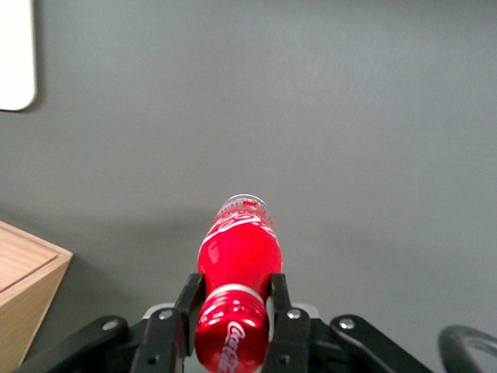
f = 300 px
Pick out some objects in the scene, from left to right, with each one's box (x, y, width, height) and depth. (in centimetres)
wooden box: [0, 221, 72, 152]; 42.5 cm
white rectangular object: [0, 0, 36, 110]; 44.7 cm

